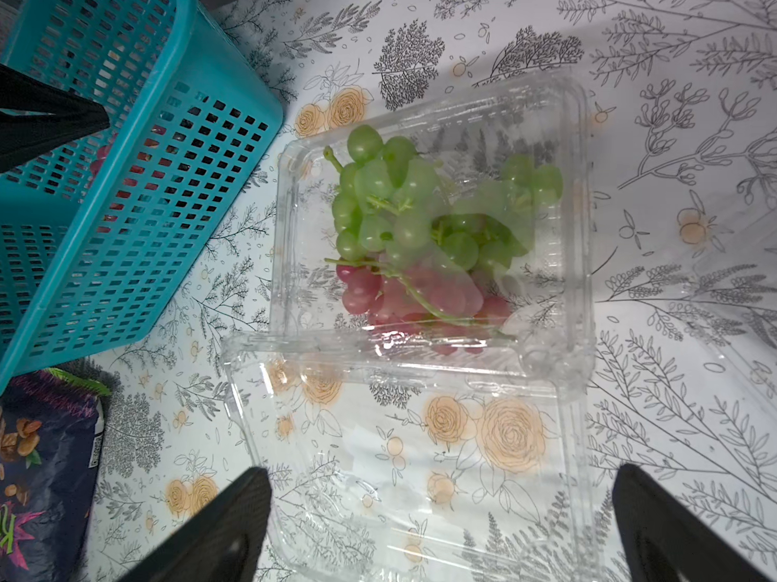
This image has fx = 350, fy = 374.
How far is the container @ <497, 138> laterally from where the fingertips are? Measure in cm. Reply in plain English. 3.7 cm right.
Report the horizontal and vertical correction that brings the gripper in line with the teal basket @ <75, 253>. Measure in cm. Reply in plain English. Shift 24.6 cm left and 0.0 cm up.
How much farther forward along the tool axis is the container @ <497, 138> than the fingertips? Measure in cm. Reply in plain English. 17.7 cm from the fingertips.
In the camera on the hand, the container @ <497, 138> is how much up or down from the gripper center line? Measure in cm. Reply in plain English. Offset is 6.6 cm up.
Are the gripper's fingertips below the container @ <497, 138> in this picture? Yes.
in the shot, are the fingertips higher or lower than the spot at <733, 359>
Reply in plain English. In the shot, the fingertips appear lower than the spot at <733, 359>.
